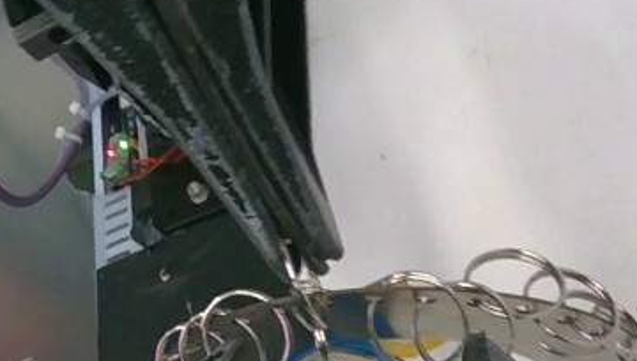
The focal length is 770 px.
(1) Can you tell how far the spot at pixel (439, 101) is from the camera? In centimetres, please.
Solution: It's about 45.3 cm away.
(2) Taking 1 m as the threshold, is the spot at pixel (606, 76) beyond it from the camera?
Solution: no
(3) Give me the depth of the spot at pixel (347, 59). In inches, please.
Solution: The depth is 19.8 in.
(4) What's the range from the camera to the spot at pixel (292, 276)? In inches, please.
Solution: The camera is 6.2 in from the spot at pixel (292, 276).
